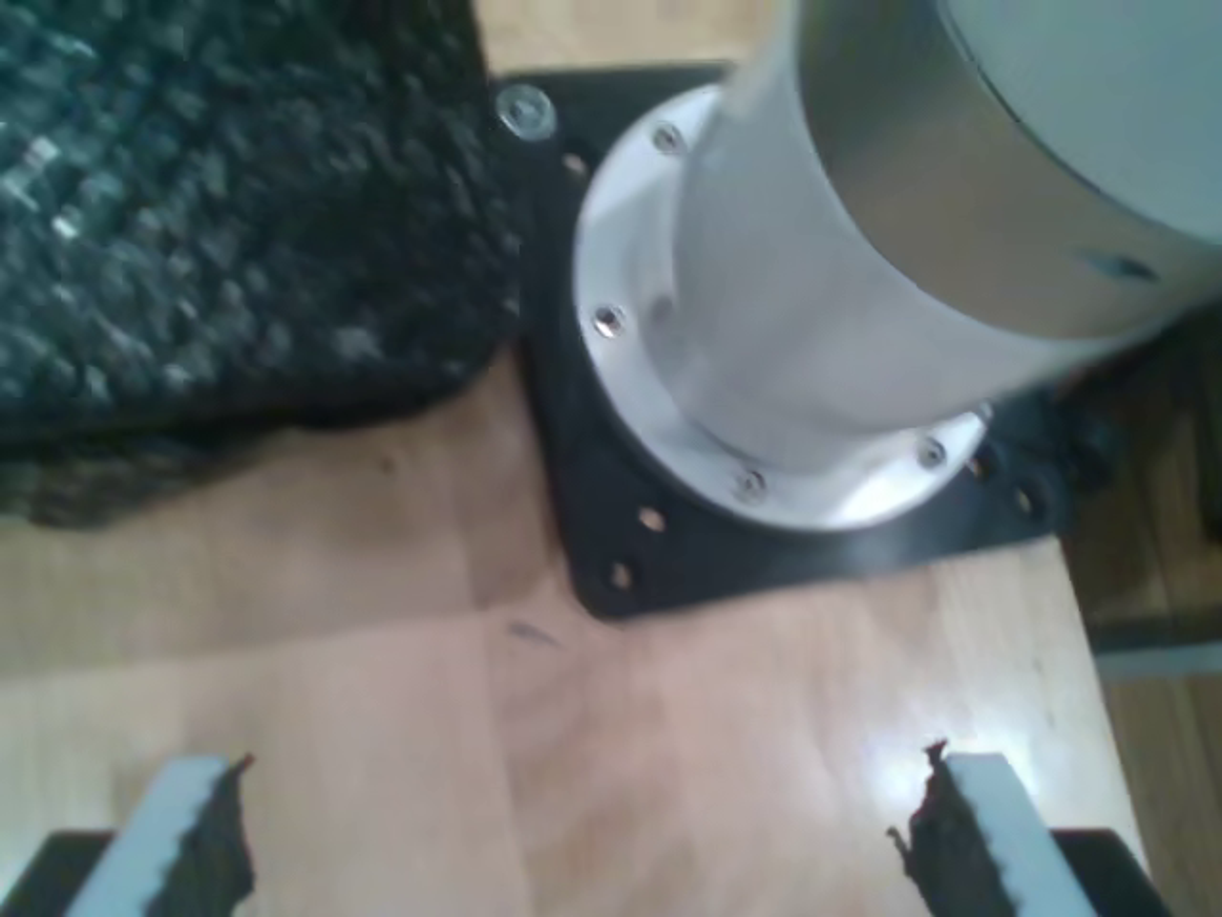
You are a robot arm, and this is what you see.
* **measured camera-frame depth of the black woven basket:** 191 mm
